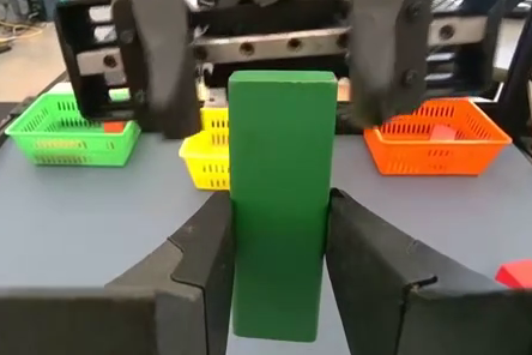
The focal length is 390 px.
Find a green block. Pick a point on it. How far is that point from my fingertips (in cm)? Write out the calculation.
Where the fingertips would meet: pixel (277, 215), depth ≈ 11.0 cm
Green block: pixel (282, 107), depth ≈ 8.9 cm
Ahead = object depth − fingertip depth = 8.9 − 11.0 = -2.1 cm
Right of the fingertips ≈ -0.1 cm
Down from the fingertips ≈ -2.8 cm
Total distance = √(ahead² + right² + down²) = √((-2.1)² + (-0.1)² + (-2.8)²) = 3.5 cm
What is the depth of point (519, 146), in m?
0.526
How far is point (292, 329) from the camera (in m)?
0.111
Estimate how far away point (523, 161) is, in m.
0.499
